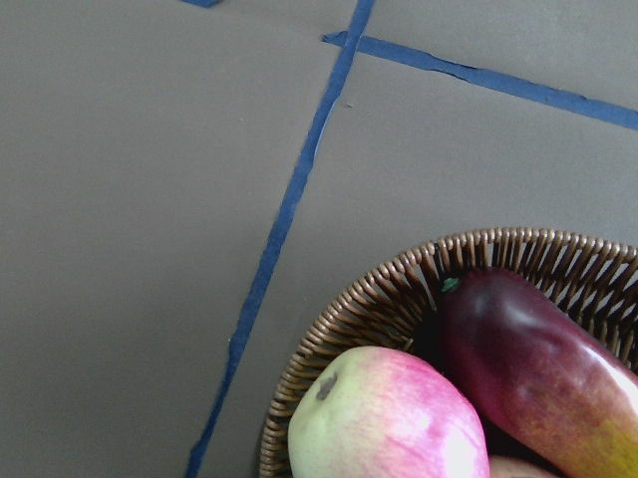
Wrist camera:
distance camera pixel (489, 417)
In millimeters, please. 198
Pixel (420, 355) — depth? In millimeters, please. 237
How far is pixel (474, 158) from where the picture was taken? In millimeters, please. 258
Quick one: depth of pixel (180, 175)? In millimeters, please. 283
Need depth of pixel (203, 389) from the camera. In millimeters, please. 272
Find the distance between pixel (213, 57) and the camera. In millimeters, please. 285
